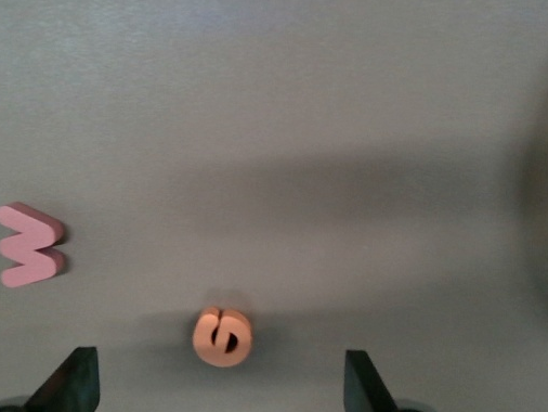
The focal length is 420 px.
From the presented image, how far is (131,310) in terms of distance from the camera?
18.5cm

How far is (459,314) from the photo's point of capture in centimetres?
18.7

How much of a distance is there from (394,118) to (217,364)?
0.128m

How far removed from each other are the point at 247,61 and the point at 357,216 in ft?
0.252

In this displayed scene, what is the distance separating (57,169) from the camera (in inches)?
6.72

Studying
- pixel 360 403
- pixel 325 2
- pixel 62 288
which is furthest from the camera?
pixel 62 288

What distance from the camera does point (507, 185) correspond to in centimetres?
17.4

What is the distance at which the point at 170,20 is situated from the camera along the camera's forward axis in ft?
0.520

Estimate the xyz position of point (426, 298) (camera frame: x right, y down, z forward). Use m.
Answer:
(0.066, 0.040, 0.185)

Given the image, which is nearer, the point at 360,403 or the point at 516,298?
the point at 360,403

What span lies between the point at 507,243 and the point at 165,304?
0.489 ft

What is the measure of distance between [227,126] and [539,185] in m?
0.128

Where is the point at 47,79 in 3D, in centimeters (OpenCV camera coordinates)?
(-9.1, -5.1, 16.3)

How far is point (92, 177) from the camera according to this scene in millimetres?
172

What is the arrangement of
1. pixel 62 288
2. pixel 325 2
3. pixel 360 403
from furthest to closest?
pixel 62 288, pixel 325 2, pixel 360 403

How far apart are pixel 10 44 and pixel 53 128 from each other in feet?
0.117

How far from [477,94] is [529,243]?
0.218 ft

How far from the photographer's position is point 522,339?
190 millimetres

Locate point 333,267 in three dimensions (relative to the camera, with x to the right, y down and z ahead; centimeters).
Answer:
(2.5, 2.6, 18.2)

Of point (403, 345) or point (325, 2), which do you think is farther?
point (403, 345)

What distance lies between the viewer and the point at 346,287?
0.603ft

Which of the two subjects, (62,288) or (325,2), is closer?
(325,2)

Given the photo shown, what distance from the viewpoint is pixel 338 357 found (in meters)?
0.191
